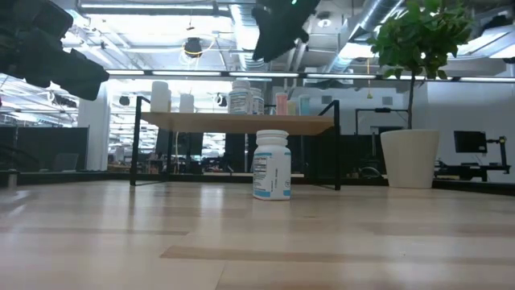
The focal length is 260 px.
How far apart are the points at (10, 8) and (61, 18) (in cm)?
6.8
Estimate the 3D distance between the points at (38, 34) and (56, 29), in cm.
6.5
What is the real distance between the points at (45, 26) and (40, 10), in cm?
2.3
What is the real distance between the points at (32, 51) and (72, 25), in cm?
9.3
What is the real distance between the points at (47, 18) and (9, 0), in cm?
6.5
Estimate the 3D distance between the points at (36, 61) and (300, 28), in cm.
42.6
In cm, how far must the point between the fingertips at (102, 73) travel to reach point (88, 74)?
1.7
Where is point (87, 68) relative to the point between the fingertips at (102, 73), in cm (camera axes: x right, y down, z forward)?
-1.2, -0.4, -1.3
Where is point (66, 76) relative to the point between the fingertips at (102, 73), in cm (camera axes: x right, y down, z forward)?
-3.6, 0.8, -1.6
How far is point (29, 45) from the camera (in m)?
0.31
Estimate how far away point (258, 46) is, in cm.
52.6
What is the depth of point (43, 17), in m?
0.34
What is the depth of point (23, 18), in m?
0.33
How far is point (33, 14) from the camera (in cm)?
33.4
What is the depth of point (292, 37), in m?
0.56
